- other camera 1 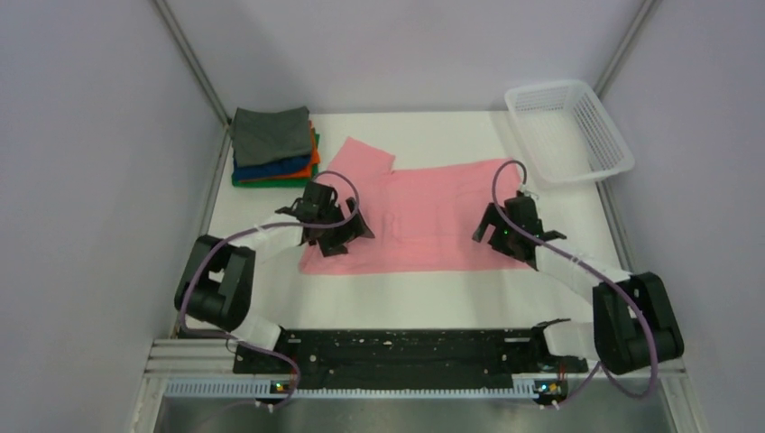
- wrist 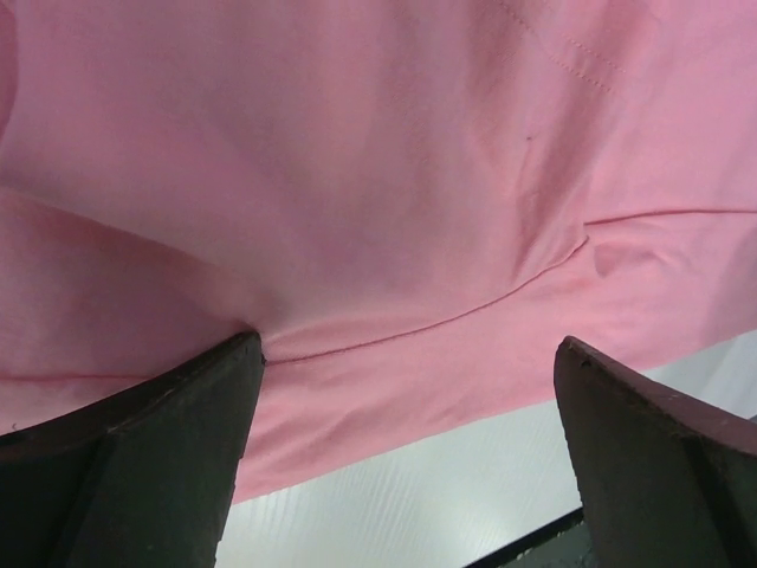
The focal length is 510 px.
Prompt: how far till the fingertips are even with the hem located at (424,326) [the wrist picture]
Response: 3 cm

